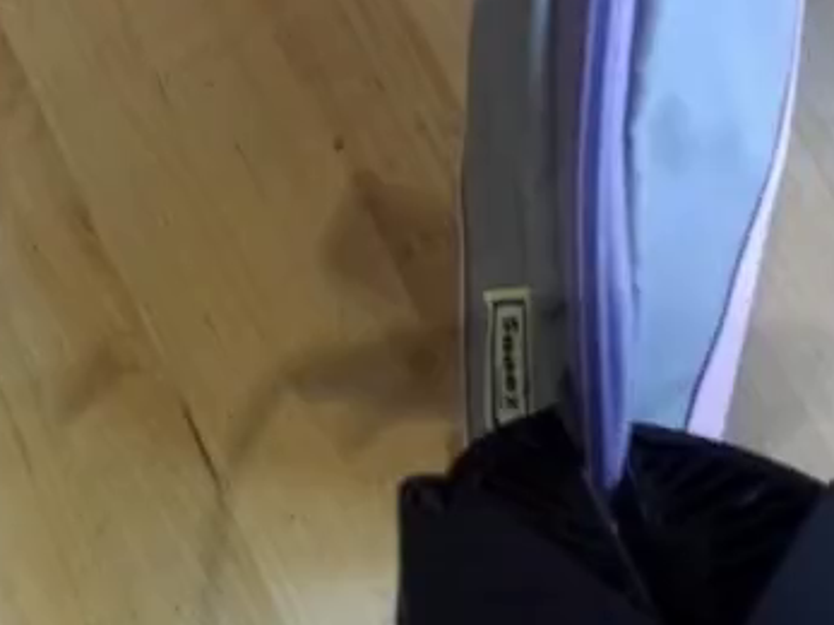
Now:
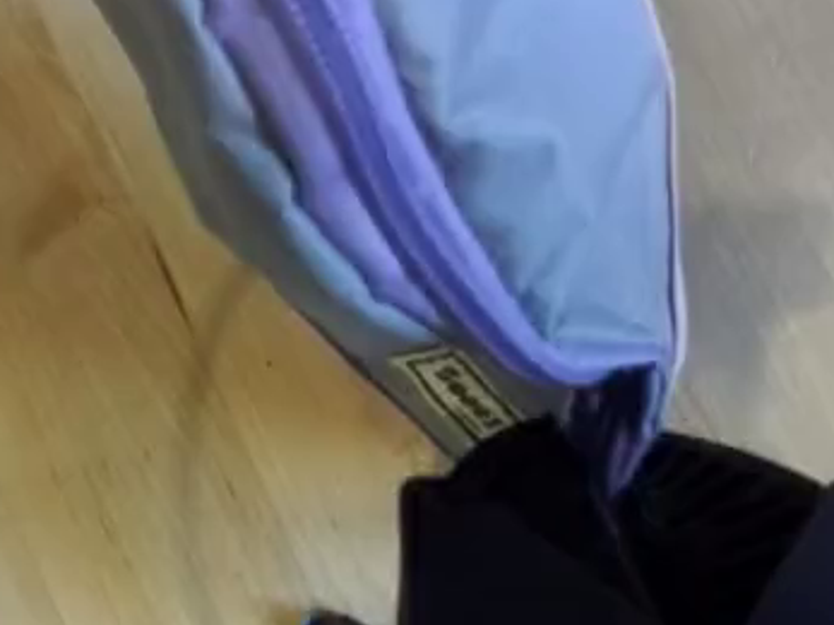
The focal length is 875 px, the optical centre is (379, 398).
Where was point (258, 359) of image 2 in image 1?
[282, 513]
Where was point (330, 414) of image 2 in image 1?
[351, 565]
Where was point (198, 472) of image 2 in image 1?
[225, 623]
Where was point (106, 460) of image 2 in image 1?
[138, 613]
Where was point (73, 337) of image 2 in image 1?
[108, 496]
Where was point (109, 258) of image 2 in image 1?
[142, 421]
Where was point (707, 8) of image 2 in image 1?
hidden
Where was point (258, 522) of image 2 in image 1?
out of view
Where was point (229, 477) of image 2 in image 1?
out of view
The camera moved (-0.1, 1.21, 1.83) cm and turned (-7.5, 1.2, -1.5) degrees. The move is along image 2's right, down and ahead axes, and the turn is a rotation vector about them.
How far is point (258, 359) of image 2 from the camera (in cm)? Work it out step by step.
Same point in image 1: (282, 513)
Lens distortion: small
Without the rotation = (282, 513) rotated by (7.5, -1.2, 1.5) degrees = (263, 395)
Parallax in y = 395 − 359 = 36 px
Pixels from centre = 395 − 398 = -3 px
Depth = (focal length × move down − pixels from centre × move ahead) / parallax = (875 × 1.21 − (-3) × 1.83) / 36 = (1058.75 − (-5.49)) / 36 = 1064.24 / 36 = 29.6 cm
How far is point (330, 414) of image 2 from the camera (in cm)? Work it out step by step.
Same point in image 1: (351, 565)
Lens distortion: small
Without the rotation = (351, 565) rotated by (7.5, -1.2, 1.5) degrees = (330, 448)
Parallax in y = 448 − 414 = 34 px
Pixels from centre = 448 − 398 = 50 px
Depth = (focal length × move down − pixels from centre × move ahead) / parallax = (875 × 1.21 − 50 × 1.83) / 34 = (1058.75 − 91.5) / 34 = 967.25 / 34 = 28.4 cm
